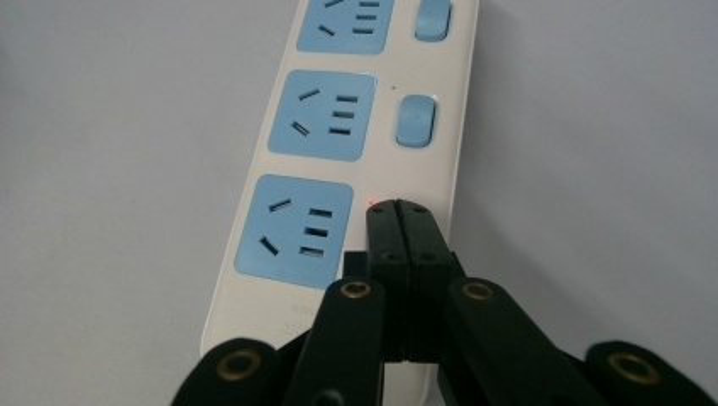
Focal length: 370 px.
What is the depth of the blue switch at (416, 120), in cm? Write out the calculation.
Real size: about 1.1 cm
Edges: (398, 118), (432, 123)
Size in pixels = sqrt((432 - 398)^2 + (123 - 118)^2) = 34 px
Depth = focal length * real size / size in pixels = 370 * 1.1 / 34 = 12.0 cm
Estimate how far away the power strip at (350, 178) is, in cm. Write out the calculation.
Real size: about 6.9 cm
Edges: (255, 153), (451, 206)
Size in pixels = sqrt((451 - 255)^2 + (206 - 153)^2) = 203 px
Depth = focal length * real size / size in pixels = 370 * 6.9 / 203 = 12.6 cm
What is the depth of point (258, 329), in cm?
11.1
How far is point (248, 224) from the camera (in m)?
0.122
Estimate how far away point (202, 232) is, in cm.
15.8
